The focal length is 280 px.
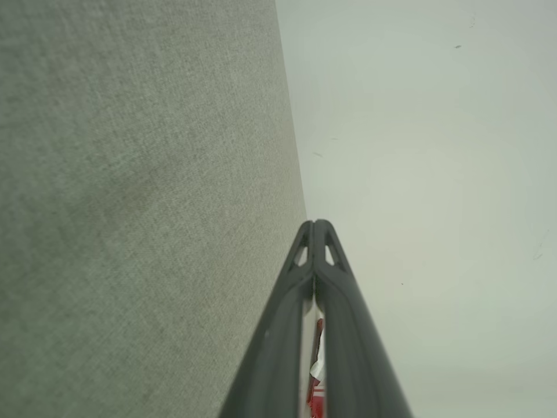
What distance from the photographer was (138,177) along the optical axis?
0.441ft

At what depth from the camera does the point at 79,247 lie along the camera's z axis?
11.1 centimetres

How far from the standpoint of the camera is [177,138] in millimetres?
158

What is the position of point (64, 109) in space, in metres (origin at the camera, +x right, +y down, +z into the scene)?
(-0.074, -0.035, 0.103)

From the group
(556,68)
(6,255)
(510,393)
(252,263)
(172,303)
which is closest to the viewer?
(6,255)

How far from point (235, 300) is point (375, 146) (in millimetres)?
446

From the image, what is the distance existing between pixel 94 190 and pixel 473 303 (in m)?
0.851

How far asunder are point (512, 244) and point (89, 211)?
0.773 meters

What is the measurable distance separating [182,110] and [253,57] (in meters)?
0.133

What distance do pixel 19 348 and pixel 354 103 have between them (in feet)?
1.783

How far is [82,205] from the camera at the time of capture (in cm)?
11.1

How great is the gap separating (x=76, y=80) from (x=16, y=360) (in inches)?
3.82

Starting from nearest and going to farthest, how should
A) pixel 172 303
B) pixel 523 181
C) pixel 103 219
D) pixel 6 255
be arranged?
1. pixel 6 255
2. pixel 103 219
3. pixel 172 303
4. pixel 523 181

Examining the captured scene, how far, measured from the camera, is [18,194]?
93 millimetres

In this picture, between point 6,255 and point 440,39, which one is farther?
point 440,39

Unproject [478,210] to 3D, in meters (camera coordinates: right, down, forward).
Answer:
(0.438, 0.002, 0.563)

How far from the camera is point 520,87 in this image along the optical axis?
17.33 inches

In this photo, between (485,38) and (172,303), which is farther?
(485,38)

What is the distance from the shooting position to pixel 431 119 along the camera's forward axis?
505 millimetres

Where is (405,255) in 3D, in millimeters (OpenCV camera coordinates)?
(319, 115, 666)

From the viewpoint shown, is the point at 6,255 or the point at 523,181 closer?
the point at 6,255

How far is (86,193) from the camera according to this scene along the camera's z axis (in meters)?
0.113

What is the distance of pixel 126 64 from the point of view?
126 mm
